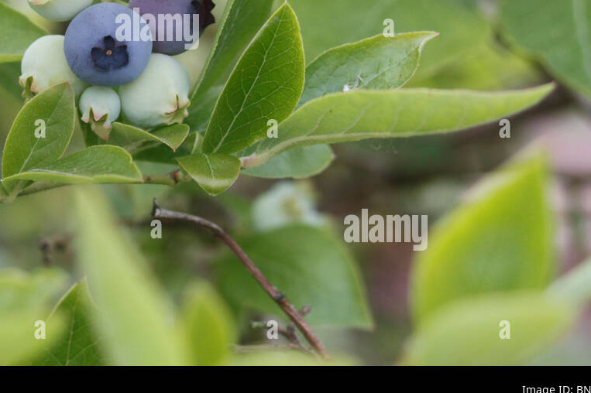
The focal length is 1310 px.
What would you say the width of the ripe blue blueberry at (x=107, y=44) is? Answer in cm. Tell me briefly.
1.3 cm wide.
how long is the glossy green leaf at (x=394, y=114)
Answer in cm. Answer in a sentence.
It comes to about 4.2 cm.
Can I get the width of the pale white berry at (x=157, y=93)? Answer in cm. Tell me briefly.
Around 1.2 cm across.
